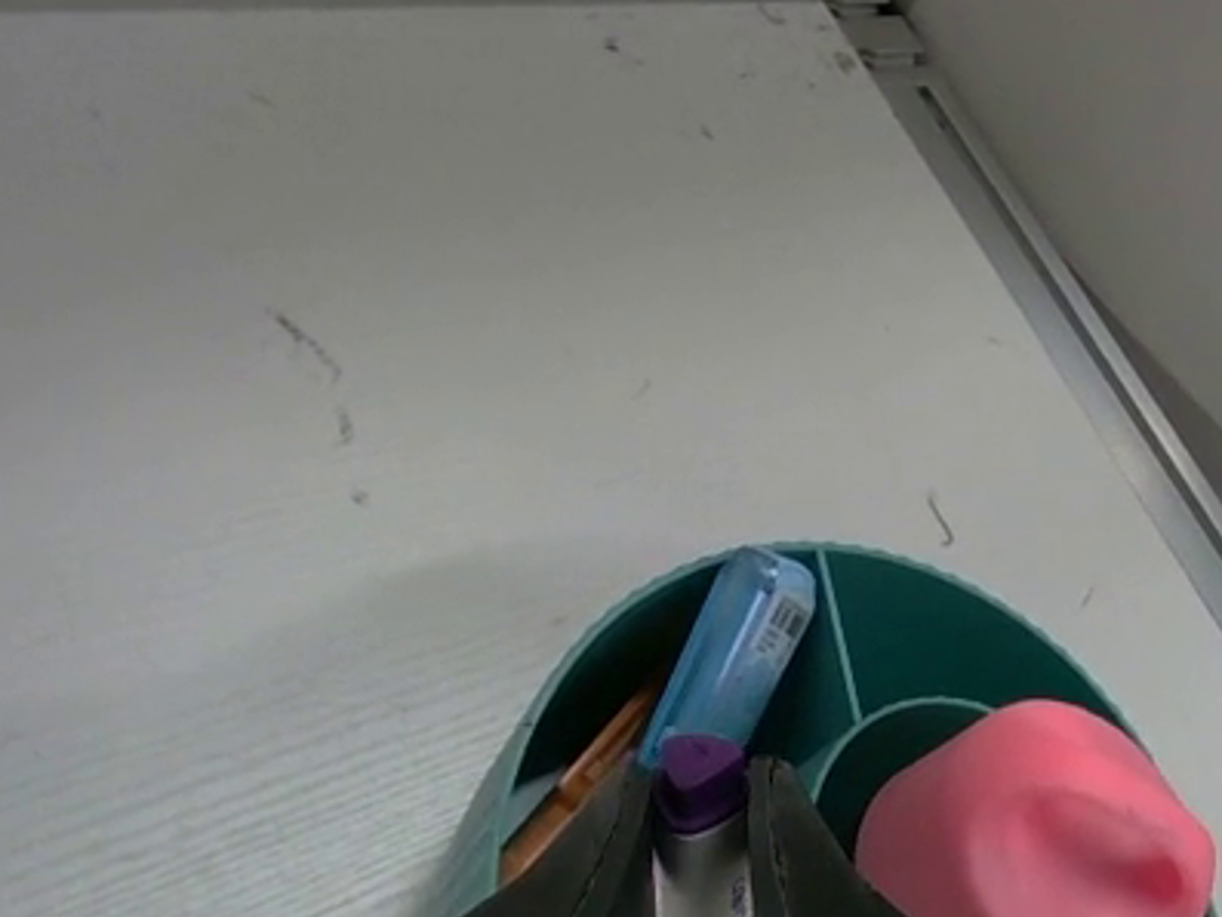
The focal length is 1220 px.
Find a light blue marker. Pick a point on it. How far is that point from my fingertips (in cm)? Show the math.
Where the fingertips would meet: at (705, 794), depth ≈ 14.9 cm
Light blue marker: at (746, 650), depth ≈ 22.5 cm
Forward = object depth - fingertip depth = 22.5 - 14.9 = 7.6 cm
Right of the fingertips ≈ 0.5 cm
Down from the fingertips ≈ -1.7 cm
Total distance = √(forward² + right² + down²) = √(7.6² + 0.5² + (-1.7)²) = 7.8 cm
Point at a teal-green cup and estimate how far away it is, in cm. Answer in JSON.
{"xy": [989, 616], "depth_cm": 26.1}
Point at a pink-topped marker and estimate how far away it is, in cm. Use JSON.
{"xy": [1035, 850], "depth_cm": 16.2}
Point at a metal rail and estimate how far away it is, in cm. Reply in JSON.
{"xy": [1205, 552], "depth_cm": 46.8}
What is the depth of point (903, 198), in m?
0.459
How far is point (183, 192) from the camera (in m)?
0.330
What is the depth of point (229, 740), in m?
0.274
